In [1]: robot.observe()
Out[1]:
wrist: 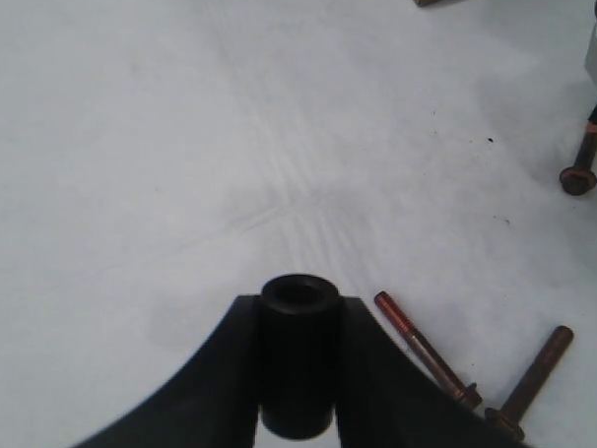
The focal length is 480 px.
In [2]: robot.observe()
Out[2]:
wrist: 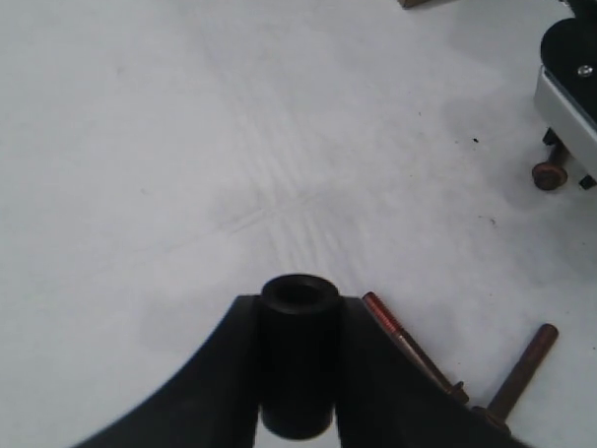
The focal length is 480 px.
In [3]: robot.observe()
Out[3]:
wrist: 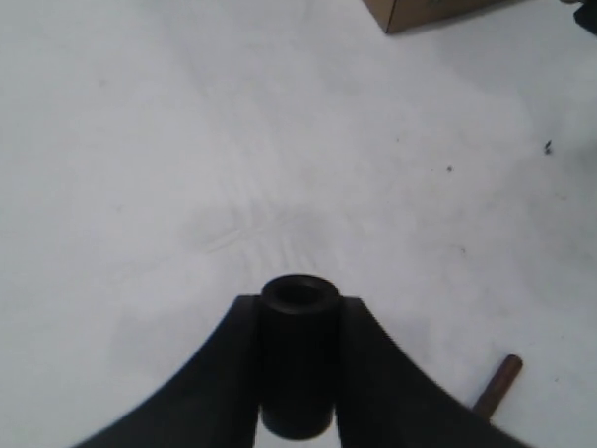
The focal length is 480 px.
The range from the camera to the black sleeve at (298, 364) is 4.2 in.
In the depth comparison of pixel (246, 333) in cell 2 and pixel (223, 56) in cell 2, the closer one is pixel (246, 333) in cell 2.
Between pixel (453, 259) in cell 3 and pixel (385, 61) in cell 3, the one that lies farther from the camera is pixel (385, 61) in cell 3.
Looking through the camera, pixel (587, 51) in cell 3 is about 15.9 in away.
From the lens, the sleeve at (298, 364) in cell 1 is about 4.2 in away.
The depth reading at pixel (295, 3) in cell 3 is 16.2 in.
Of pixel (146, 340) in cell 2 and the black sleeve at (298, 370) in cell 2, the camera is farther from pixel (146, 340) in cell 2.
